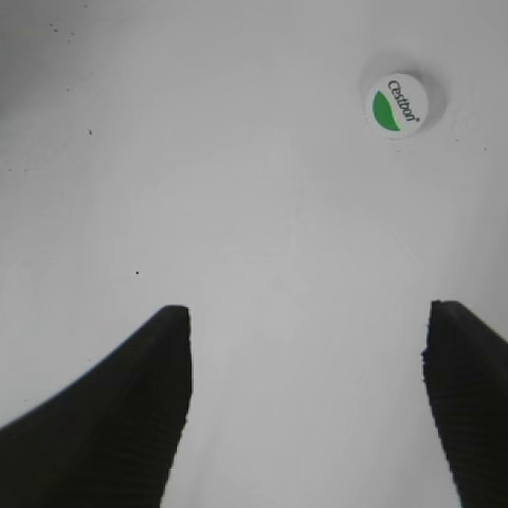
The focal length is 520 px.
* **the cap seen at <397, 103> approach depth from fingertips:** 0.15 meters.
